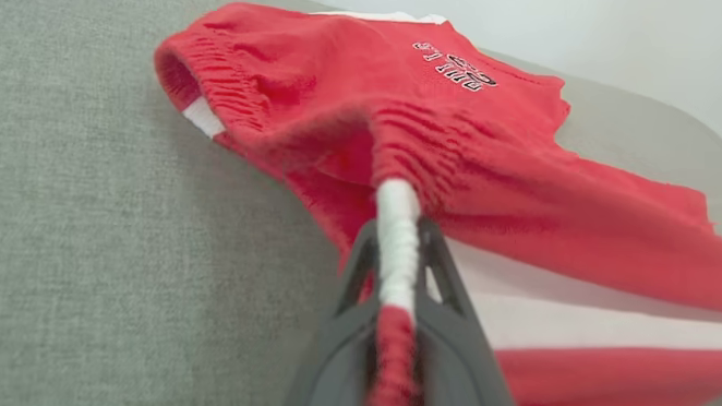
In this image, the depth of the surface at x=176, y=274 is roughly 16 cm.
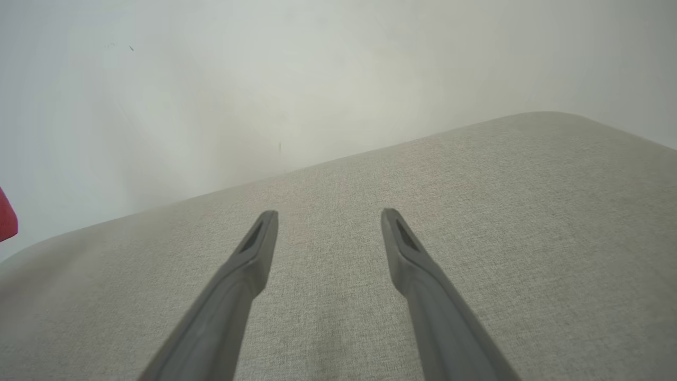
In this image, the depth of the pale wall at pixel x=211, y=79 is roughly 48 cm.
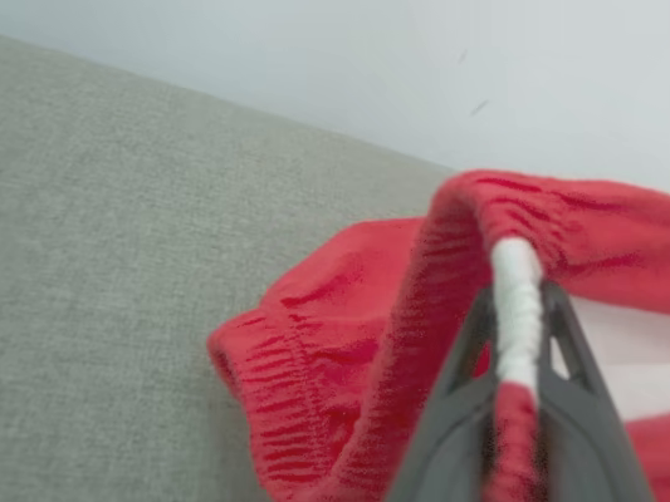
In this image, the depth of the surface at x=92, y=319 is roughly 20 cm.
